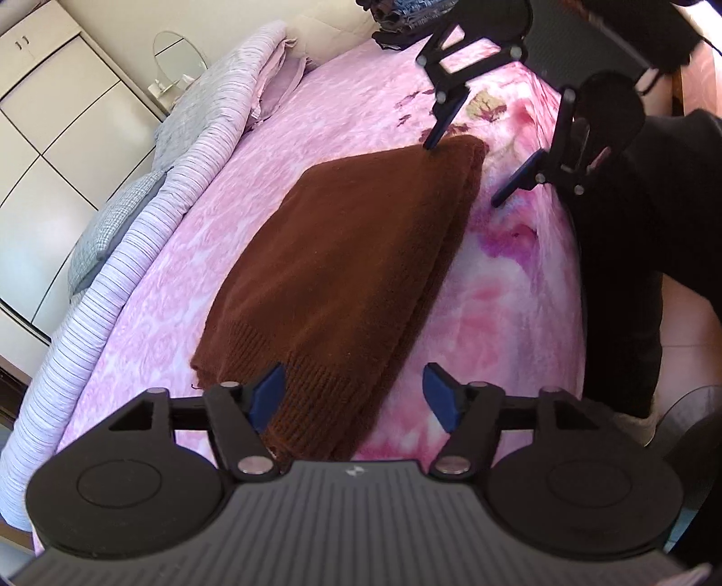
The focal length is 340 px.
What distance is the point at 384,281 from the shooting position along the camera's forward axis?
8.00 inches

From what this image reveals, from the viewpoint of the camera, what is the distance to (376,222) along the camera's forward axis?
0.249 metres

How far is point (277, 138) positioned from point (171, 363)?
0.575m

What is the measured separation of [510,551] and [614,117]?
22.1 cm

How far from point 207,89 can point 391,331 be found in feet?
3.930

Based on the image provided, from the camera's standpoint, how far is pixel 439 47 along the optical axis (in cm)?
17.7

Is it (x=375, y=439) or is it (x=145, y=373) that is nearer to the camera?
(x=375, y=439)

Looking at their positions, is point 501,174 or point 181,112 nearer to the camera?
point 501,174

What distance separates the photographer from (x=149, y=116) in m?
1.632

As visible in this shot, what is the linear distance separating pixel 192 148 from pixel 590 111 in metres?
0.970

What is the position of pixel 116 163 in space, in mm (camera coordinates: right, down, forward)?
(-1423, -752, 1553)

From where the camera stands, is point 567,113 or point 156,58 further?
point 156,58

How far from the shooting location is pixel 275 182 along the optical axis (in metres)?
0.541

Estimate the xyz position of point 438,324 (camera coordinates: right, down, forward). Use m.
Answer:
(0.049, 0.021, 0.189)

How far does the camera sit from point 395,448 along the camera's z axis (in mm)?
158

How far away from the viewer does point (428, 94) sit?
0.393 meters

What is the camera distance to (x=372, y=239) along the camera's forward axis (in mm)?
238
